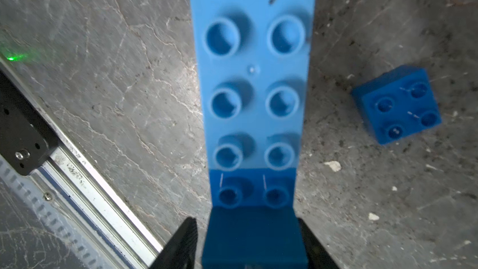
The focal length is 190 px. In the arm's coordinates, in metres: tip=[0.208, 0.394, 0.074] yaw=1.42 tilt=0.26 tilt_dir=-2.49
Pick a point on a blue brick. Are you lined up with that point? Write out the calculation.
Blue brick: pixel (395, 101)
Where the gripper would land: (262, 161)
Gap right in the picture ≈ 0.074 m
Gap up in the picture ≈ 0.054 m
Picture right, in the arm's axes = (cos(yaw), sin(yaw)) = (cos(1.42), sin(1.42)) = (0.150, 0.989)
Picture up, in the arm's axes = (-sin(yaw), cos(yaw)) = (-0.989, 0.150)
Move = gap right * picture right + gap up * picture up = 0.074 * (0.150, 0.989) + 0.054 * (-0.989, 0.150) = (-0.042, 0.081) m
New position = tip + move = (0.208, 0.394) + (-0.042, 0.081) = (0.166, 0.475) m
Distance to move = sqrt((-0.042)^2 + 0.081^2) = 0.091 m
Lined up (within 0.02 m)? 0.091 >= 0.02, so no
